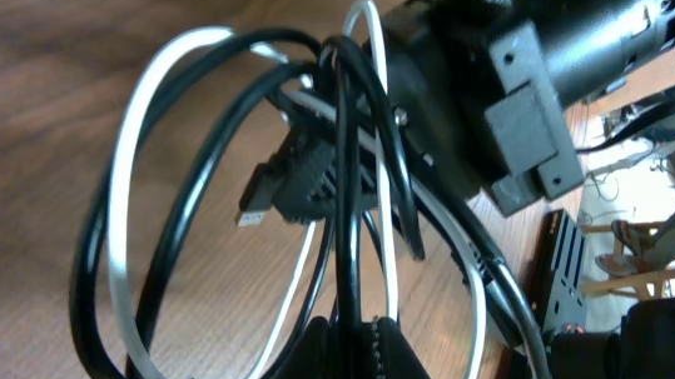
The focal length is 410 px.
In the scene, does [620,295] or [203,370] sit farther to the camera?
[620,295]

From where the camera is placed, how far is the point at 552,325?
408 millimetres

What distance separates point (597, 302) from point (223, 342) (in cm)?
210.6

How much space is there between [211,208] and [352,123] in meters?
0.188

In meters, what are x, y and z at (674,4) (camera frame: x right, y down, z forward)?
(0.109, -0.060, 0.127)

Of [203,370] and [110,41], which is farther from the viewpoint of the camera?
[110,41]

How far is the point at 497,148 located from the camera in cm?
12.4

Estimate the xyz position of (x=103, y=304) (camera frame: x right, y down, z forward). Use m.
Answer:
(-0.124, 0.061, 0.219)

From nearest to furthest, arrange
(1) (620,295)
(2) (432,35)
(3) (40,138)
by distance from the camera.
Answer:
(2) (432,35)
(3) (40,138)
(1) (620,295)

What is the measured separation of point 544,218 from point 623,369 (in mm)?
233

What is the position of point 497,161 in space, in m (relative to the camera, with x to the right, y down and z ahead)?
(0.053, -0.009, 0.133)

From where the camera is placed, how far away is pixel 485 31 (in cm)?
11.4

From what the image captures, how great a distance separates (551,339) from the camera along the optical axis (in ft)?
1.243

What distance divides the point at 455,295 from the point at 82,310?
33.2 cm

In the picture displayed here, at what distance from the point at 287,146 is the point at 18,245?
0.152 meters

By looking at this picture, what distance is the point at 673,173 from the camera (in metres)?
2.556

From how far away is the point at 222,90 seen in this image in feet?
0.978

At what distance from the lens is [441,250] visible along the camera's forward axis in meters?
0.381

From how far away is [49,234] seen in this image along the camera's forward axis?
21.5 cm

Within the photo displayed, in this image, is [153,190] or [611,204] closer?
[153,190]

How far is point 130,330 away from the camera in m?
0.098

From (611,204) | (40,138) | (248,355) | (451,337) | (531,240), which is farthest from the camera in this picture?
(611,204)

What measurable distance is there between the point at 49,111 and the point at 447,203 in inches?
8.90
